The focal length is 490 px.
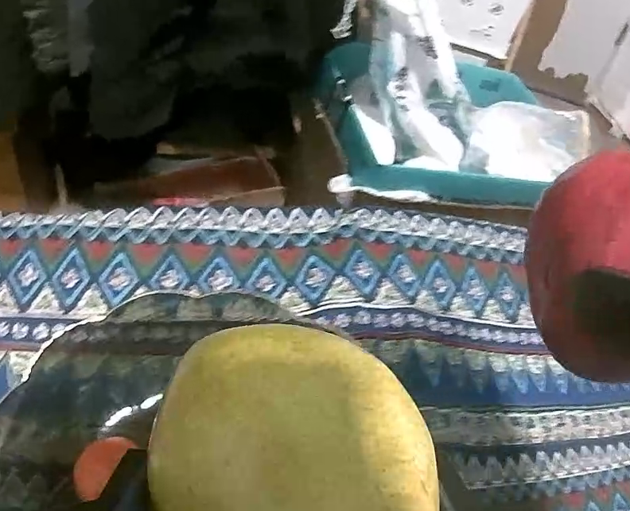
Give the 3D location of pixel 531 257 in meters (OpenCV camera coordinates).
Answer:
(0.064, -0.001, 0.135)

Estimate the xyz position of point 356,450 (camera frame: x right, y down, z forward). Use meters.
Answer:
(0.008, 0.034, 0.082)

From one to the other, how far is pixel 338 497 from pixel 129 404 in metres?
0.247

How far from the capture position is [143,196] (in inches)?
29.81

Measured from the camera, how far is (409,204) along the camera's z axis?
556 millimetres

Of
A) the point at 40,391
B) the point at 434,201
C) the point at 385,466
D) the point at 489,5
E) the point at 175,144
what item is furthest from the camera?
the point at 175,144

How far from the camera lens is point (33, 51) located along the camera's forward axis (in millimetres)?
455

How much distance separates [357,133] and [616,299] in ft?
1.524

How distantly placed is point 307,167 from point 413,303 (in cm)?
35.3

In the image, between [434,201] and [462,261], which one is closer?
[462,261]

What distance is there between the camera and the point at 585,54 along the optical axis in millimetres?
1611

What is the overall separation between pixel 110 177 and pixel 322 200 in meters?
0.391

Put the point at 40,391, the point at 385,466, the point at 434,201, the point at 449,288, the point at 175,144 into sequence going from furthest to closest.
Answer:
1. the point at 175,144
2. the point at 434,201
3. the point at 449,288
4. the point at 40,391
5. the point at 385,466

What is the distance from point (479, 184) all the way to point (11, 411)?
518mm

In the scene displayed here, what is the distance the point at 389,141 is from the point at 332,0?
18.9 centimetres

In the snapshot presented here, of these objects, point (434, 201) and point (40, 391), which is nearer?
point (40, 391)

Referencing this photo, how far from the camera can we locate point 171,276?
0.341 meters

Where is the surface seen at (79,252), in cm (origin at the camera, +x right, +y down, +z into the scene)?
(-17.1, -0.7, 32.9)

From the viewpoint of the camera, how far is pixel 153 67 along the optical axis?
1.553ft

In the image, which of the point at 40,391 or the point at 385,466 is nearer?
the point at 385,466

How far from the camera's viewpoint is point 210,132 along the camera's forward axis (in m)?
0.820

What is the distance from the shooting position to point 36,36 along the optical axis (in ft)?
1.451

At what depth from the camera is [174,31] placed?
1.542ft
